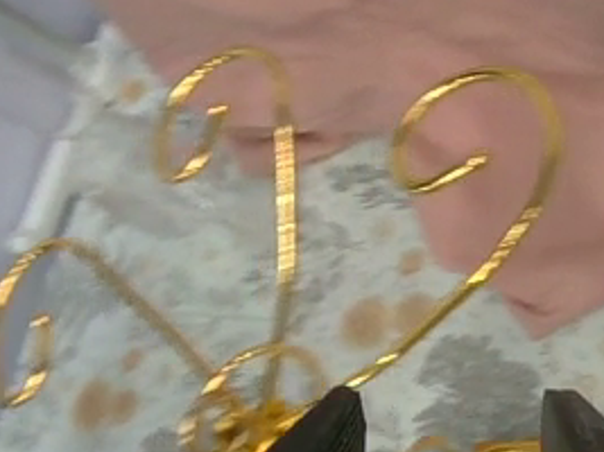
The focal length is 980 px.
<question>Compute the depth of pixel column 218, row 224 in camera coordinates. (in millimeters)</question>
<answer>824 millimeters or so.</answer>
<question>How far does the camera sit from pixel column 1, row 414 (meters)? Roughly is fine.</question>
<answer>The camera is 0.92 meters from pixel column 1, row 414.</answer>
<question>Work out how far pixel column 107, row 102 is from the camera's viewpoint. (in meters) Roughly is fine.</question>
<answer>I'd estimate 0.97 meters.</answer>
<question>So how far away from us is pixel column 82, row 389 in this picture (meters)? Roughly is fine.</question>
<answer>Maybe 0.86 meters.</answer>
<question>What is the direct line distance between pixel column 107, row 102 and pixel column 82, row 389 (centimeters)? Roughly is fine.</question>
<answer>Estimated: 28 centimeters.</answer>
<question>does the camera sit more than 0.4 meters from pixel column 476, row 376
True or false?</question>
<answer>True.</answer>
